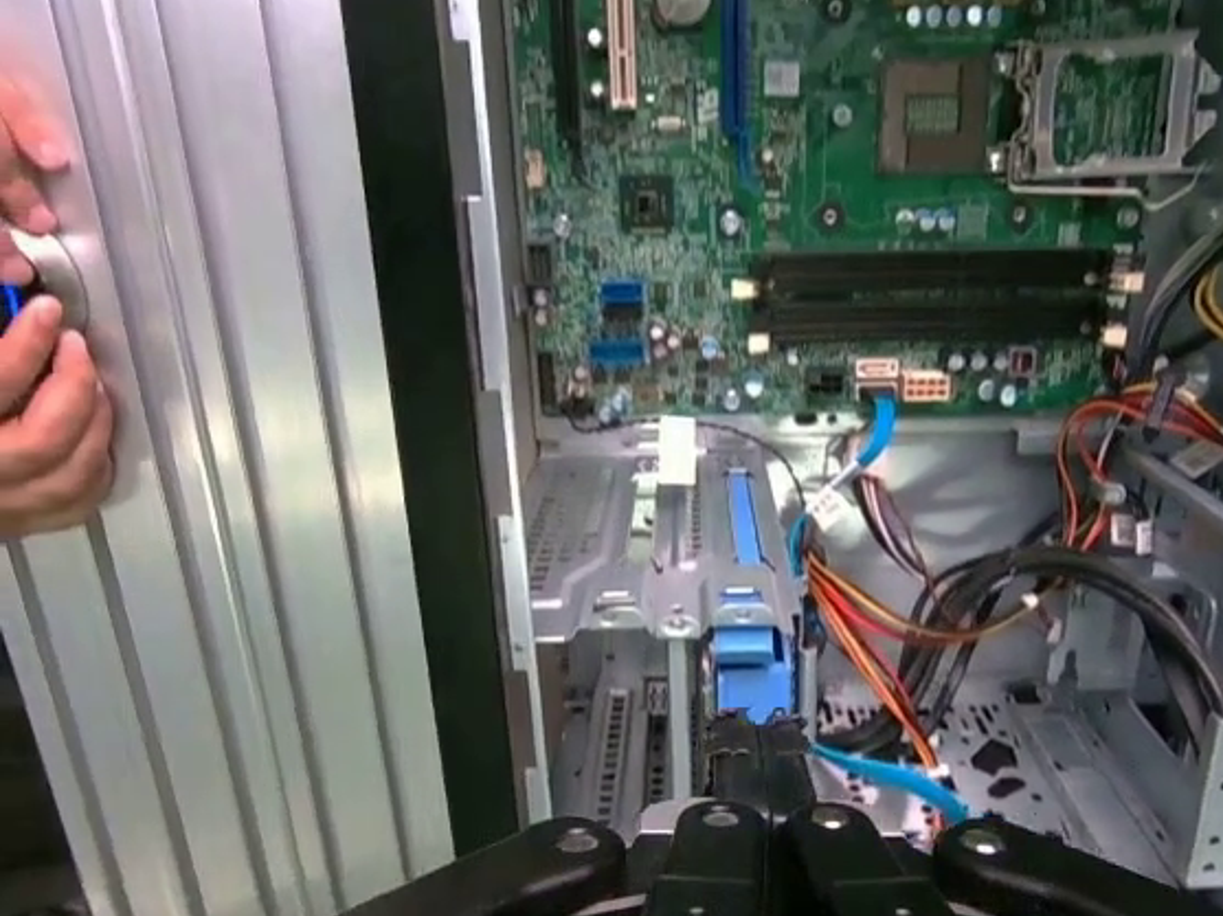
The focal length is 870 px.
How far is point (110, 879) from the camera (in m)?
0.46
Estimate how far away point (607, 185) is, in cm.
33.7
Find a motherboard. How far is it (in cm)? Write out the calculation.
Pixel: (842, 141)
Endpoints: (523, 160), (1182, 160)
Size in pixels = 1182 − 523 = 659 px
True size ≈ 24.4 cm
Distance = focal length × true size ÷ size in pixels = 870 × 24.4 ÷ 659 = 32.2 cm
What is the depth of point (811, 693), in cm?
26.2
